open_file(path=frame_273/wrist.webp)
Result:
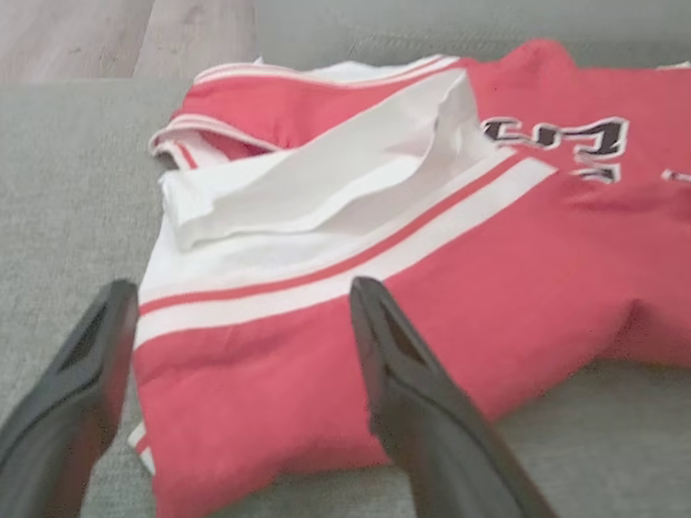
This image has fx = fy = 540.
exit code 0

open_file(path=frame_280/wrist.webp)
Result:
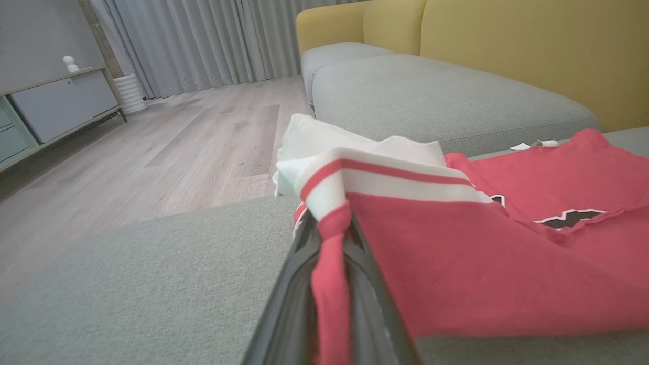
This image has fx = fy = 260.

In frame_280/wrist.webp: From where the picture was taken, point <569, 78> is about sixty centimetres away.
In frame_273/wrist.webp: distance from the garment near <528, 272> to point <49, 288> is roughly fifteen centimetres
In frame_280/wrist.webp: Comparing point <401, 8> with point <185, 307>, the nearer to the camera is point <185, 307>.
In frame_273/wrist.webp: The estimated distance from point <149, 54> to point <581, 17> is ninety-three centimetres.
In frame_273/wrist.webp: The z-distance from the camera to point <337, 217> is seventeen centimetres.
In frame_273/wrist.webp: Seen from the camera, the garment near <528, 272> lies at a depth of seventeen centimetres.
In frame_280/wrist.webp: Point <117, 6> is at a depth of two hundred seventy-nine centimetres.
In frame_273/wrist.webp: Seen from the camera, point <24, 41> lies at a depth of one hundred fifteen centimetres.
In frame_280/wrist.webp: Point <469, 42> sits ninety-seven centimetres from the camera.
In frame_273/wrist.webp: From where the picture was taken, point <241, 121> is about twenty-five centimetres away.
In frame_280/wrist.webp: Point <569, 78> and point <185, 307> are eighty-nine centimetres apart.
